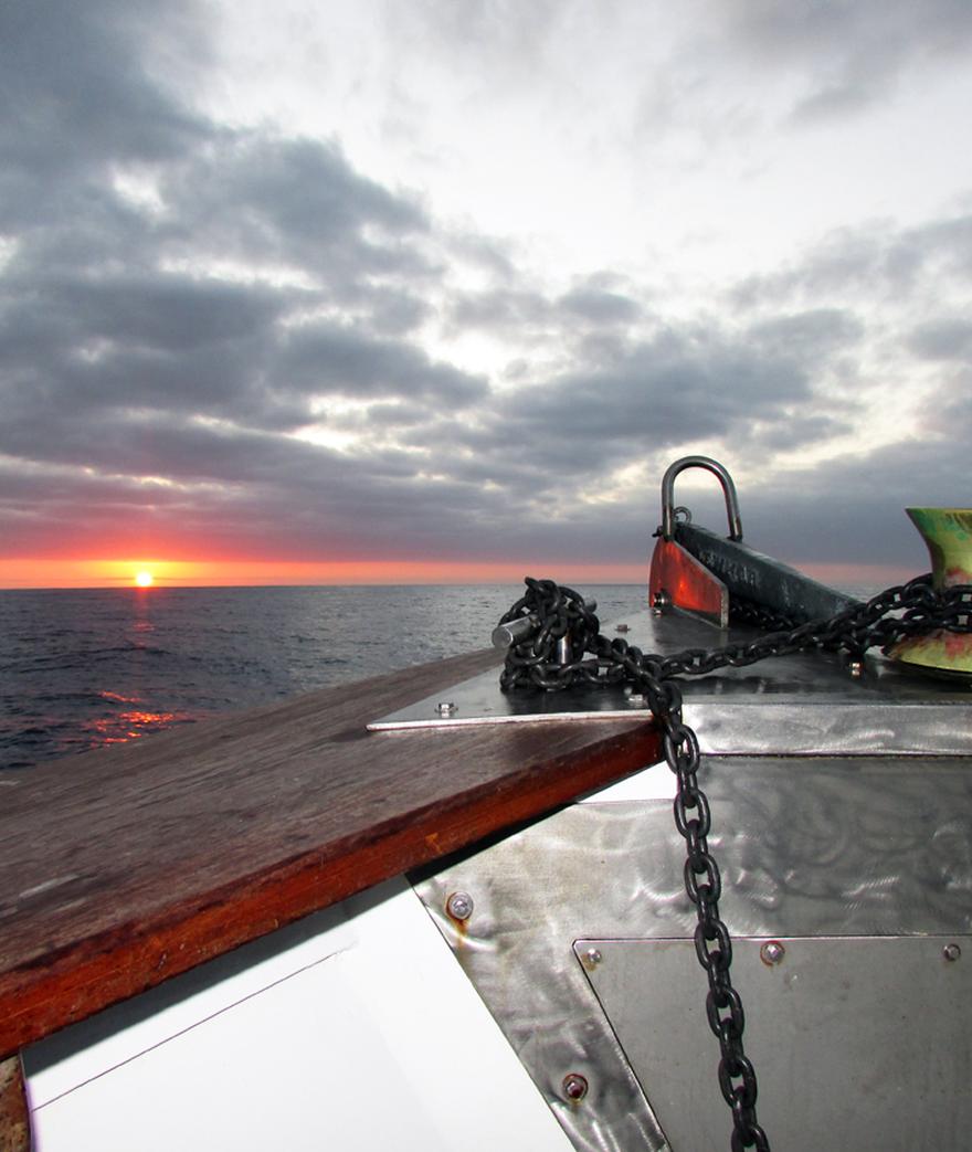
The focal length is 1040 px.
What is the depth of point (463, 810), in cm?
68.3
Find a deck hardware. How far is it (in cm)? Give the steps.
Position in the image: (722, 481)
Endpoints: (662, 485), (738, 505)
Size in pixels = √((738 − 662)² + (505 − 485)²) = 79 px
Real size ≈ 12.0 cm
Distance = focal length × real size / size in pixels = 1040 × 12.0 / 79 = 158.0 cm
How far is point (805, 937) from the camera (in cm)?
77.4
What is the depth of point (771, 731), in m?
0.777
